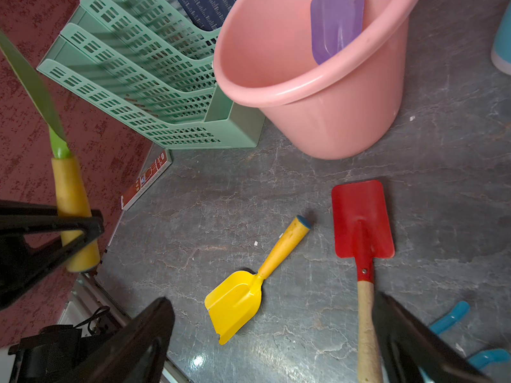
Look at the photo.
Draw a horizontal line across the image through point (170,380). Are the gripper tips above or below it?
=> above
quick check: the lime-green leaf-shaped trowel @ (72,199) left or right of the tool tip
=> left
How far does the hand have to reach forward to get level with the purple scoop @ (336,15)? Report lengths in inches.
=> about 10.6 inches
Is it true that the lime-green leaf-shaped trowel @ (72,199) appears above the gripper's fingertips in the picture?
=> yes
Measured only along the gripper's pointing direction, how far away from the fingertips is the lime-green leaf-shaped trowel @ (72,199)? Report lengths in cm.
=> about 10.2 centimetres
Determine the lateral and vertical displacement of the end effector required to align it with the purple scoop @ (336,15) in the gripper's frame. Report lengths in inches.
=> 3.2 inches right, 5.8 inches up
